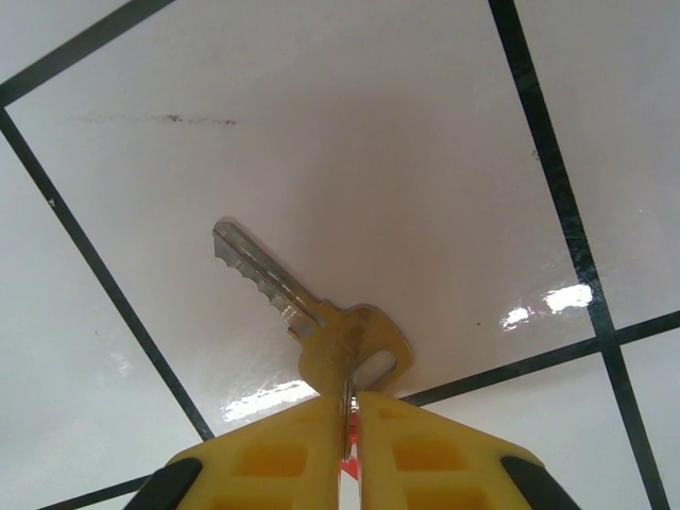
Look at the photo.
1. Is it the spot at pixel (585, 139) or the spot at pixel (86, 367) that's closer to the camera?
spot at pixel (585, 139)
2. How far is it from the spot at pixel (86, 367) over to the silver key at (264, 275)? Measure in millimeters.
57
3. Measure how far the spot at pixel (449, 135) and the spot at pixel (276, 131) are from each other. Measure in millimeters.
34
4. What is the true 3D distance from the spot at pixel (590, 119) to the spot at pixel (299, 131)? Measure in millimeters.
55
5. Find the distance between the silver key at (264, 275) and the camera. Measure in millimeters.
95
